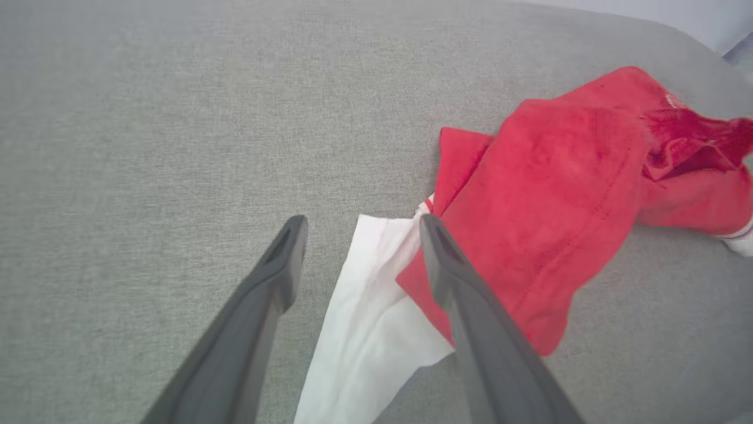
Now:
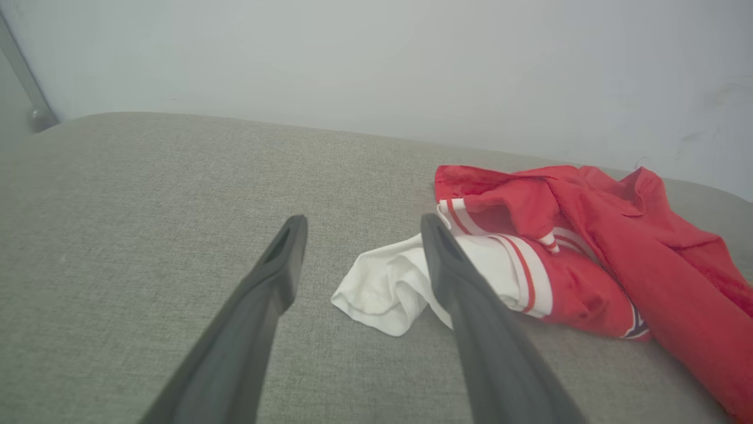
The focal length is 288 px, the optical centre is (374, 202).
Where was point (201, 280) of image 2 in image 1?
[146, 139]
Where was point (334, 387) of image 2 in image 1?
[283, 201]
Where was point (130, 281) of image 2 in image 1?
[80, 150]
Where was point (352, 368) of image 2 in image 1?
[297, 187]
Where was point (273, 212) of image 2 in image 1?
[203, 72]
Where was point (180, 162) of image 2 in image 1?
[93, 38]
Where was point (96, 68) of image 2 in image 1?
out of view
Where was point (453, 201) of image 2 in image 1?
moved
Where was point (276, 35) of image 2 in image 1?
out of view
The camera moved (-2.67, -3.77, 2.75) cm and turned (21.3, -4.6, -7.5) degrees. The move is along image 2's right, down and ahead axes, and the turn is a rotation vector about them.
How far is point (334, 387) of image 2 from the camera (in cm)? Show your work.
Match in image 1: (283, 201)
Lens distortion: small
Without the rotation = (283, 201) rotated by (-21.3, 4.6, 7.5) degrees = (297, 300)
Parallax in y = 300 - 387 = -87 px
Pixels from centre = 300 - 202 = 98 px
Depth = (focal length * move down - pixels from centre * move ahead) / parallax = (288 * (-3.77) - 98 * 2.75) / (-87) = (-1085.76 - 269.5) / (-87) = -1355.26 / (-87) = 15.6 cm
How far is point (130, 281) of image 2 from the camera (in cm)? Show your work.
Match in image 1: (80, 150)
Lens distortion: too large to triangulate
Depth by eye: about 17.9 cm
